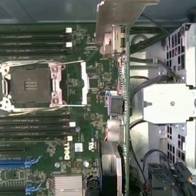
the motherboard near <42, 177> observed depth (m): 0.400
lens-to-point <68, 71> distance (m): 0.399
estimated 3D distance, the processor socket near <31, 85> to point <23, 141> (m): 0.084
